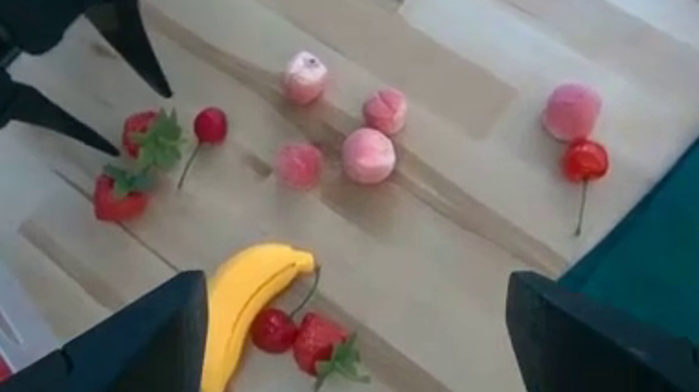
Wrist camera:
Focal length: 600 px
Q1. If the banana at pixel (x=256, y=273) slid a bit leftward in the camera's view, would the room between it and the gripper become larger or smaller?
A1. Larger.

Q2. If your eyes travel up the frame, which of the strawberry at pixel (x=326, y=352) or the banana is the final one they meet?
A2. The banana.

Q3. Seen from the wrist camera, if the arm fetches the banana and brings it back to the gripper's starting point, is the trip back a move to the left?
A3. No.

